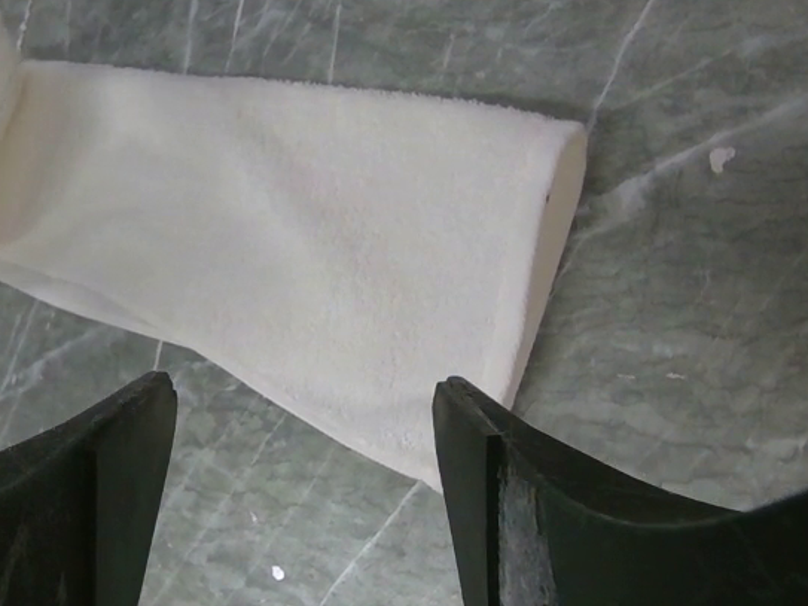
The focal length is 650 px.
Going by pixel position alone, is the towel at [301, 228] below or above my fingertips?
Above
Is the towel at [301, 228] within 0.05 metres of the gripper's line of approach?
No
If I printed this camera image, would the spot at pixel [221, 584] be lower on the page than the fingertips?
Yes
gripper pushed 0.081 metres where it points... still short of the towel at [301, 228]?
Yes
